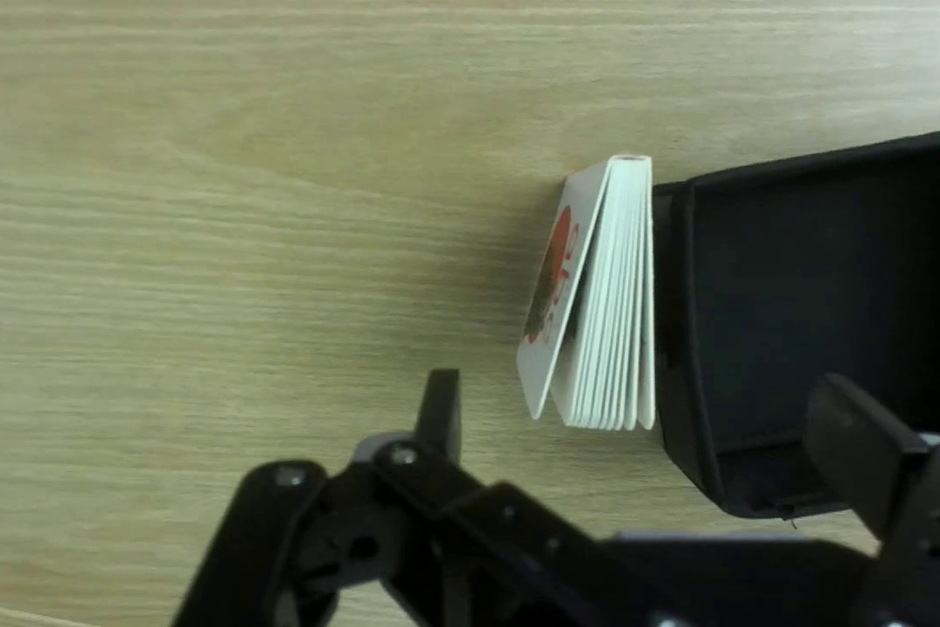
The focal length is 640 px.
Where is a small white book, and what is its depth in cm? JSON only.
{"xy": [586, 345], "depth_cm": 20.7}
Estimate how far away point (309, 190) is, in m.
0.289
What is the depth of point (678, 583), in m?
0.082
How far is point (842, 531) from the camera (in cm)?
33.2
